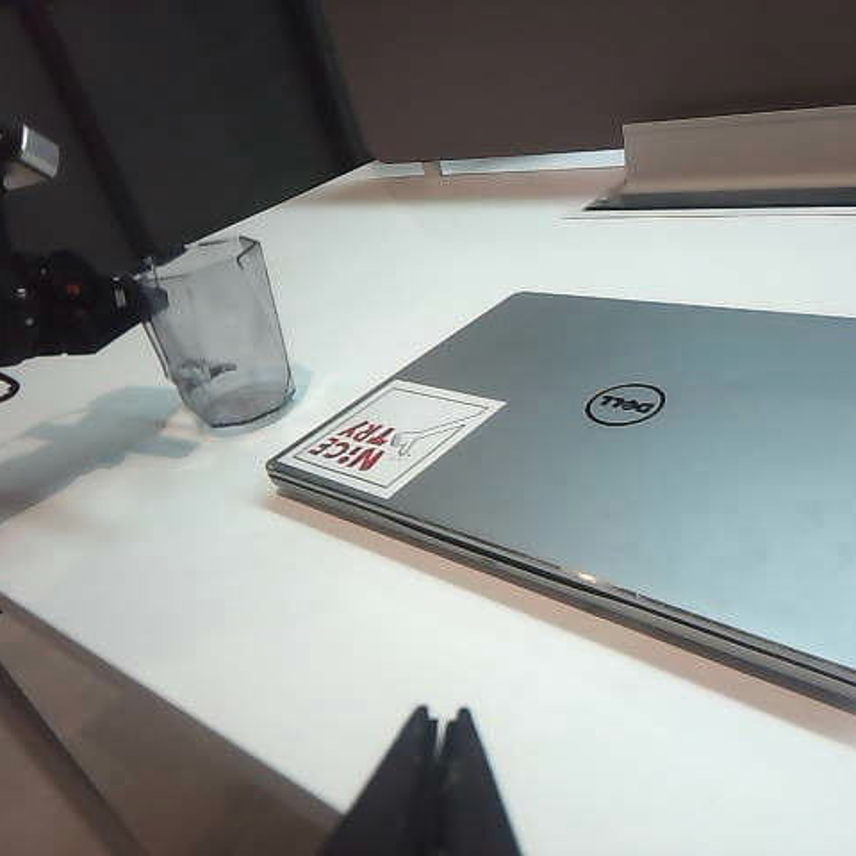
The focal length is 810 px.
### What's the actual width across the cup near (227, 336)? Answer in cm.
7.7 cm.

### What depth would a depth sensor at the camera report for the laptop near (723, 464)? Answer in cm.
34.5 cm.

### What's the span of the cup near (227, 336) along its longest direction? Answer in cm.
11.5 cm.

